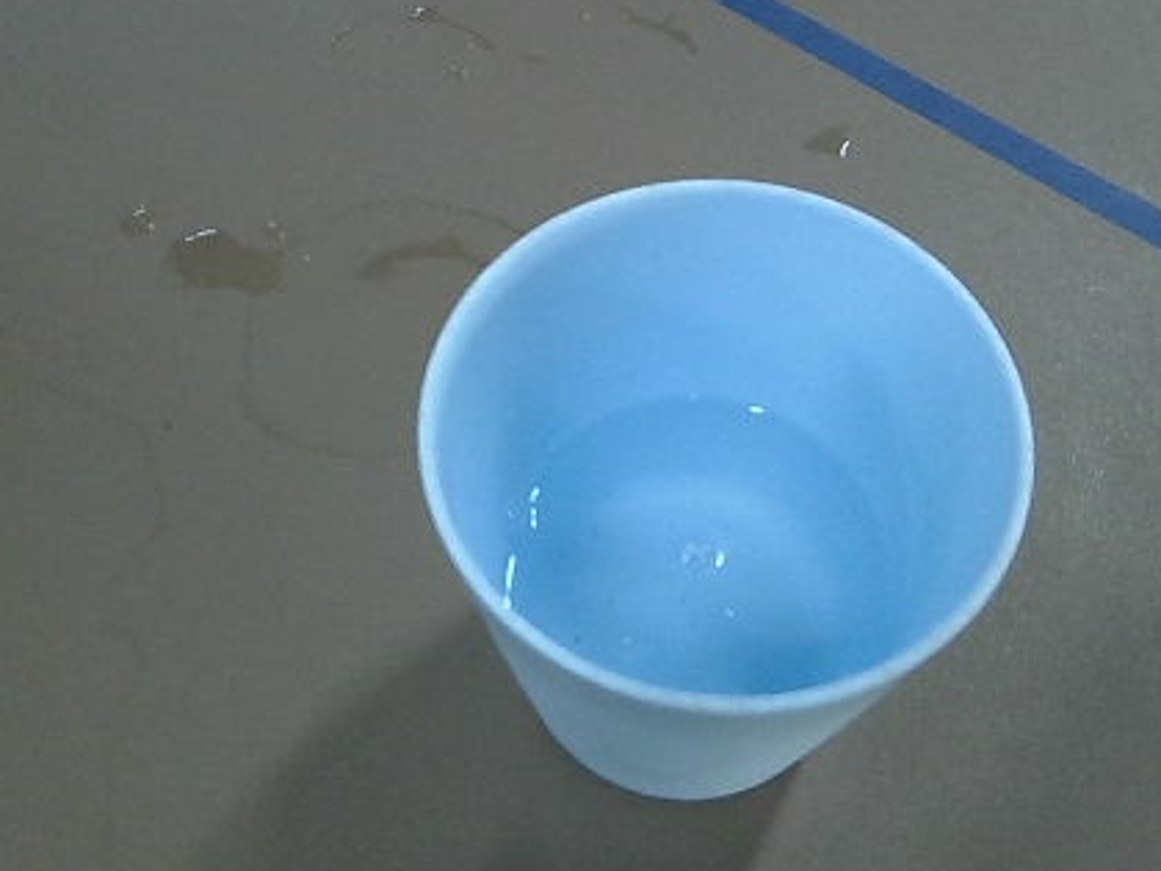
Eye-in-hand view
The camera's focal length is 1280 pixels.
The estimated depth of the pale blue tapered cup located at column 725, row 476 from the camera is 22.6 centimetres.
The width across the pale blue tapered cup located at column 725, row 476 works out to 7.7 centimetres.
